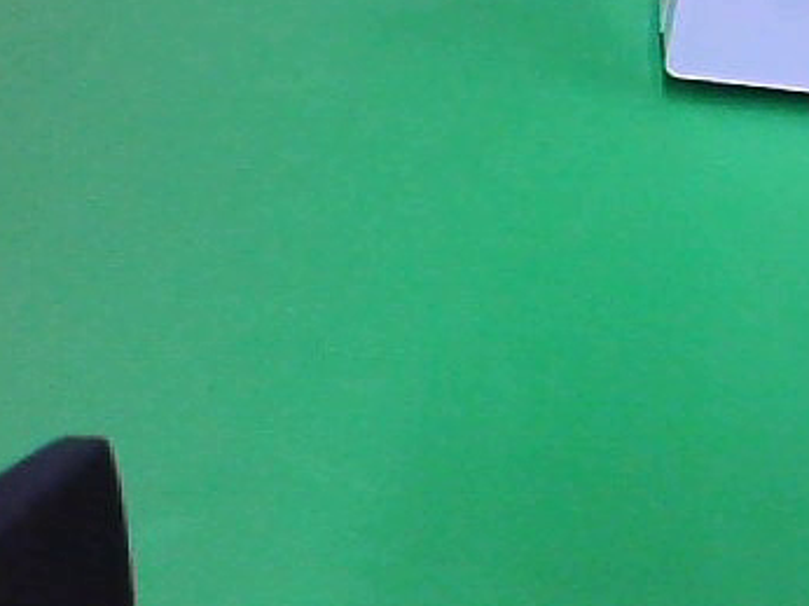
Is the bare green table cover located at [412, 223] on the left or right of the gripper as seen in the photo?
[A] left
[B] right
[A]
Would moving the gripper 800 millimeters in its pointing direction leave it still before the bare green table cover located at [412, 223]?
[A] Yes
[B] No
[B]
